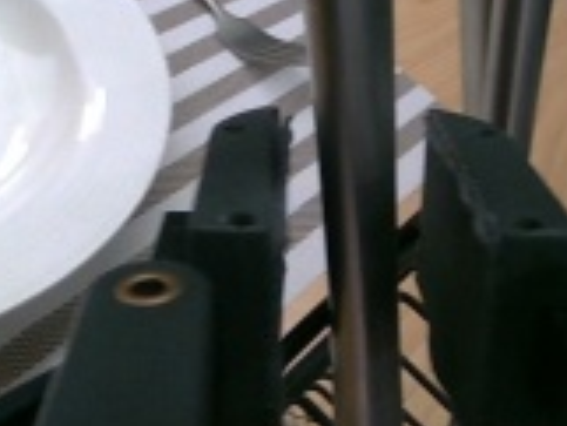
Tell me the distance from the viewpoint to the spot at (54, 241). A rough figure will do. Roughly 22 cm from the viewpoint.
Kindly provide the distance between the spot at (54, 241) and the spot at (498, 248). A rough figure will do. About 17 cm apart.
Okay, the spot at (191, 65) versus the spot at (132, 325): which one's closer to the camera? The spot at (132, 325) is in front.
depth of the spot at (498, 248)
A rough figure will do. 8 cm from the camera.
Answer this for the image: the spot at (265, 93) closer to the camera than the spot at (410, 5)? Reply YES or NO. YES.
